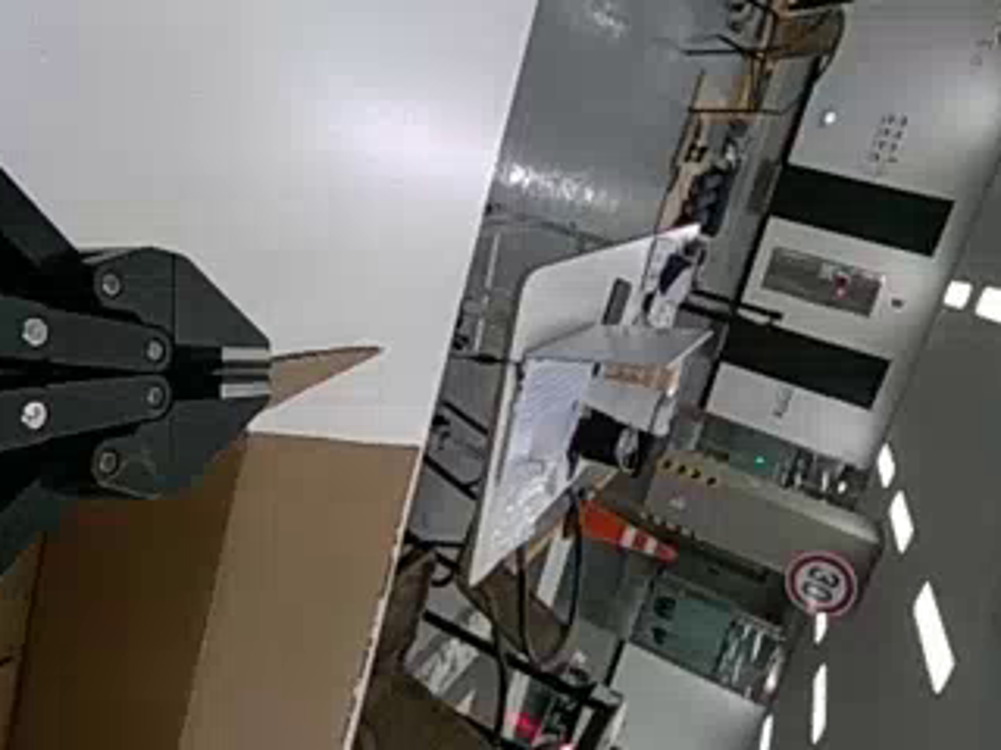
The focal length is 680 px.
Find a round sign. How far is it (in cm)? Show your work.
Location: (821, 576)
Edge pixels: (786, 584), (855, 584)
Apparent size = 855 − 786 = 69 px
Real size ≈ 44.4 cm
Depth = focal length × real size ÷ apparent size = 680 × 44.4 ÷ 69 = 437.6 cm
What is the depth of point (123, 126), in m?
0.291
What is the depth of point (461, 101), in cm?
50.2
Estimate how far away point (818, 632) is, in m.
8.955
